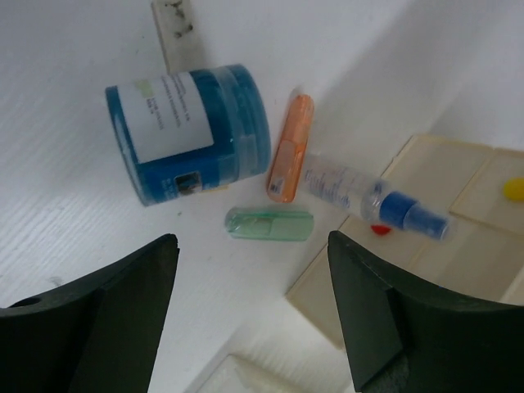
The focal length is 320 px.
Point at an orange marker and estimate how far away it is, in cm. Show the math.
Location: (284, 175)
Edge pixels: (278, 201), (303, 94)
Size in the image = sqrt((303 - 278)^2 + (201 - 94)^2) = 110 px
True size: about 8.5 cm
Distance = focal length * true size / size in the image = 320 * 8.5 / 110 = 24.7 cm
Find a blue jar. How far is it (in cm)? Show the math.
Location: (191, 130)
Edge pixels: (120, 148), (264, 110)
Size in the image = sqrt((264 - 120)^2 + (148 - 110)^2) = 149 px
True size: about 7.0 cm
Distance = focal length * true size / size in the image = 320 * 7.0 / 149 = 15.0 cm
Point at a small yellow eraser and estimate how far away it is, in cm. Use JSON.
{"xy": [512, 194], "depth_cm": 25.3}
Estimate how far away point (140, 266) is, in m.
0.105
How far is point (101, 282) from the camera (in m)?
0.089
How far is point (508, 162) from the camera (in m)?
0.274
